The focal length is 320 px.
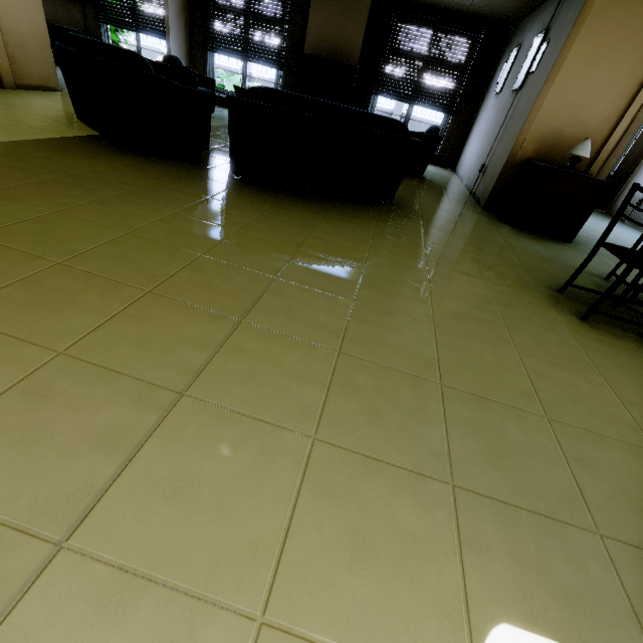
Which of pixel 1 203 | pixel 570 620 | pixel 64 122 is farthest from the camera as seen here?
pixel 64 122

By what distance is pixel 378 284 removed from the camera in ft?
7.22

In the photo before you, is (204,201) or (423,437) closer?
(423,437)

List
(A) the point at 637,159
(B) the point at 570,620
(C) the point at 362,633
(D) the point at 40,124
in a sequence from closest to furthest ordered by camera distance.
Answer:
(C) the point at 362,633
(B) the point at 570,620
(D) the point at 40,124
(A) the point at 637,159

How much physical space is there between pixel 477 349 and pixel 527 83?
5.16 metres

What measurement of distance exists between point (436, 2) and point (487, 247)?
20.7ft

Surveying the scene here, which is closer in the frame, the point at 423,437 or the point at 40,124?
the point at 423,437

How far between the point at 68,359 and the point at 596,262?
513 cm

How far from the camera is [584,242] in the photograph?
4672 millimetres

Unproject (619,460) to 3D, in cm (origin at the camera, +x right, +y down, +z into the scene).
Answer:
(126, 59, 136)

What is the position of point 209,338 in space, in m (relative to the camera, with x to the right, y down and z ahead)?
(-0.50, 0.07, 1.43)

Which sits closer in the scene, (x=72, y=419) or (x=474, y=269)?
(x=72, y=419)

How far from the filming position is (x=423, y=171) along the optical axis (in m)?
6.04

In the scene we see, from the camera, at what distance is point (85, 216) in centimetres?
210

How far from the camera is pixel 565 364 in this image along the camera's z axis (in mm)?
1887

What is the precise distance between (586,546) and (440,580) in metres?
0.55

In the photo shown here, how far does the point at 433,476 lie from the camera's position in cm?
111

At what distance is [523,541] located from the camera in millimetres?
1002

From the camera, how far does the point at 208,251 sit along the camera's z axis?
207 cm

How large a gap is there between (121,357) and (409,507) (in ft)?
3.83

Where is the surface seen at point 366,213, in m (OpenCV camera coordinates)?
(0.49, -1.18, 3.52)

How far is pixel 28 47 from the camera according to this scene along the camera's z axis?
4879 millimetres

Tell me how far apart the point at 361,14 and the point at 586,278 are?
24.7ft
